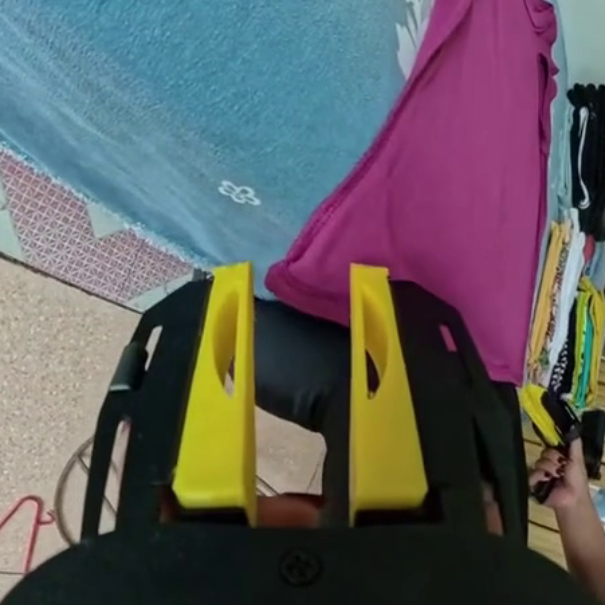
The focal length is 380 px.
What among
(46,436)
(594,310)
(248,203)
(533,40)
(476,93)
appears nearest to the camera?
(248,203)

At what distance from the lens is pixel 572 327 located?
1.426 meters

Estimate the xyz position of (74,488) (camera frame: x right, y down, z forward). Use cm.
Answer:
(-67.7, 56.5, 92.5)

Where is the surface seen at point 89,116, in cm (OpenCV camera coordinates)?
(-15.0, -12.9, 21.7)

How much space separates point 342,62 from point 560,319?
1172 mm

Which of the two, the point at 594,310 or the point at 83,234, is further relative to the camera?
the point at 594,310

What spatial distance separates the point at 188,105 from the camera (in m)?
0.185

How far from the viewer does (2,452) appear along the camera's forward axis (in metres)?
0.751

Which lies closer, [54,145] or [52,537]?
[54,145]

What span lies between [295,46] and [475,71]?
0.955ft

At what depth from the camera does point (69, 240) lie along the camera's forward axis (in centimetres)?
79.9

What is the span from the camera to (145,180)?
0.322 metres

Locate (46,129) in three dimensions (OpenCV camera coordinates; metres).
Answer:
(-0.240, -0.158, 0.278)

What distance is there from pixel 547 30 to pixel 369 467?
120.9 cm

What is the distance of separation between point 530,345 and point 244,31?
1190 millimetres

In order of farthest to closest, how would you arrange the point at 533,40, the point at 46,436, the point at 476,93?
1. the point at 46,436
2. the point at 533,40
3. the point at 476,93

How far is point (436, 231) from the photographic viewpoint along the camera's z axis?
359 mm

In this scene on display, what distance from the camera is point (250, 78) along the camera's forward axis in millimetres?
180

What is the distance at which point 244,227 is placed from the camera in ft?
1.112

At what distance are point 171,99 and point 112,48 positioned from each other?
4.4cm

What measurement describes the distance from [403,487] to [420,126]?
0.294 m

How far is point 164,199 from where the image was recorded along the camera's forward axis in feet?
1.193

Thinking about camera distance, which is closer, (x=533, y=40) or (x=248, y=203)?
(x=248, y=203)
